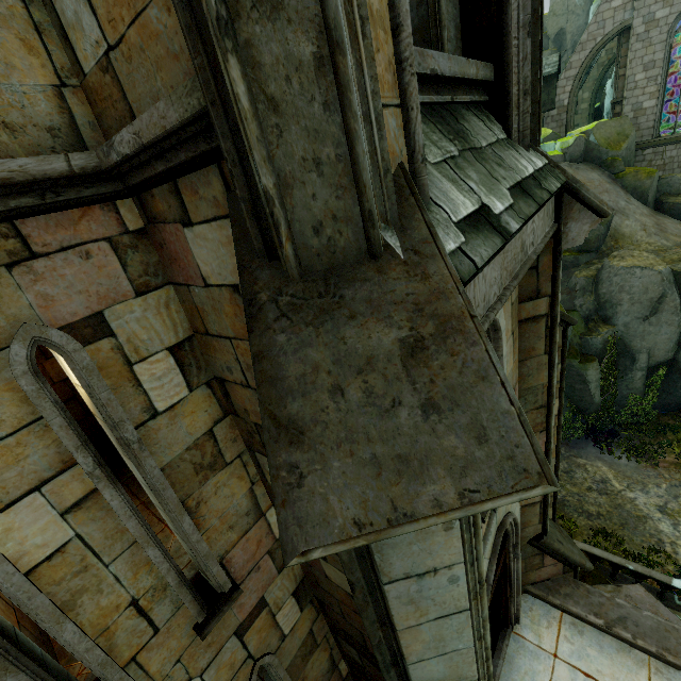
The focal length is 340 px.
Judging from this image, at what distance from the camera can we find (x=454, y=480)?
43.6 inches

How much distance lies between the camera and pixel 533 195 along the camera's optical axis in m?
2.82

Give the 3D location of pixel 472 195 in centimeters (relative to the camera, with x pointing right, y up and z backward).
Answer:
(85, 93, -217)

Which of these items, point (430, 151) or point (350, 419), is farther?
point (430, 151)

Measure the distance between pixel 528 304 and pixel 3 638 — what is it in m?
5.64

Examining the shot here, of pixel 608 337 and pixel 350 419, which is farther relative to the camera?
pixel 608 337

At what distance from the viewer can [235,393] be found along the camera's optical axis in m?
3.02

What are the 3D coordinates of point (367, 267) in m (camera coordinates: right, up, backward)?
(0.12, 0.32, -1.47)

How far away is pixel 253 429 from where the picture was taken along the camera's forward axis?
3166mm

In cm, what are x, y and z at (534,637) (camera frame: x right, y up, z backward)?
(373, -572, -655)

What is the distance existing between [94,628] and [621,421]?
22.4 metres

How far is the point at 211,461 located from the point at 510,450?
285 cm

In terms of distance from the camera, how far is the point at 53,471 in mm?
2293

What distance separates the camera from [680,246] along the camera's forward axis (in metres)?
19.0

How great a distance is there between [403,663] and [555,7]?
59.7 metres

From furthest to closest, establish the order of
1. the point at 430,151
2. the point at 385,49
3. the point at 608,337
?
the point at 608,337 > the point at 430,151 > the point at 385,49

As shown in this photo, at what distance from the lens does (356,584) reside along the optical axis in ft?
6.97

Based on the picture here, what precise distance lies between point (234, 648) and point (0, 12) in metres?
5.50

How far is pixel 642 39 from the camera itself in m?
21.7

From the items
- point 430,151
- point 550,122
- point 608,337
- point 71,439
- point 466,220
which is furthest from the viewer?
point 550,122

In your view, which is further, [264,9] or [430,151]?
[430,151]

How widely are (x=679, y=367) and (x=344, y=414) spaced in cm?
2227

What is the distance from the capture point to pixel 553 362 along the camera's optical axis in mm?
4777
